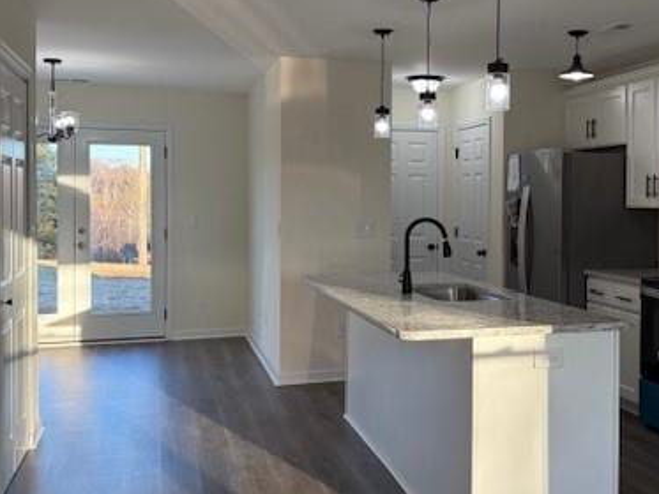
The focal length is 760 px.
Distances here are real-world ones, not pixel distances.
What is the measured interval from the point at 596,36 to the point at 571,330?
2509 millimetres

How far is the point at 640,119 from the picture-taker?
4.94 metres

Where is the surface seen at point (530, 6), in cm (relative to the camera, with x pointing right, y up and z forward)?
(107, 128, 392)

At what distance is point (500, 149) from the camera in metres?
5.96

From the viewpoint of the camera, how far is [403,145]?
723 cm

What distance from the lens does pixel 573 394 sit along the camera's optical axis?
2909 mm

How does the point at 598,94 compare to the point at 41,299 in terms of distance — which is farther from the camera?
the point at 41,299

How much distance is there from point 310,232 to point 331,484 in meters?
2.29

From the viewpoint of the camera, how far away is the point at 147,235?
753 centimetres

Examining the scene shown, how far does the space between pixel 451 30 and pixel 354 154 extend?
1457 mm

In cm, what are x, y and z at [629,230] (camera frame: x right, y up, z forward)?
(214, 12, 526)

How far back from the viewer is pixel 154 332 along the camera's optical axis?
7.63 meters

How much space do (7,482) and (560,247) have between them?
11.6 feet

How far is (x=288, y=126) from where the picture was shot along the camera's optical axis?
18.5 feet

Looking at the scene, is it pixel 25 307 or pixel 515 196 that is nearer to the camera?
pixel 25 307

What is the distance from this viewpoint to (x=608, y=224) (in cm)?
521

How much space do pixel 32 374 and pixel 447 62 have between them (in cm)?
349

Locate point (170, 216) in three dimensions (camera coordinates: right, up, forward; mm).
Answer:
(-1495, 302, 7521)

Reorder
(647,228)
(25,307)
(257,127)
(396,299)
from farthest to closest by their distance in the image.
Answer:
1. (257,127)
2. (647,228)
3. (25,307)
4. (396,299)

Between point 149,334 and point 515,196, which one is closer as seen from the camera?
point 515,196

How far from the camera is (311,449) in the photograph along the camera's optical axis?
436 cm

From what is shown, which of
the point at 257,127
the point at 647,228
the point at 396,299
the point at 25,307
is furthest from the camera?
the point at 257,127

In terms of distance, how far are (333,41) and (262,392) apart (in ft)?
8.22
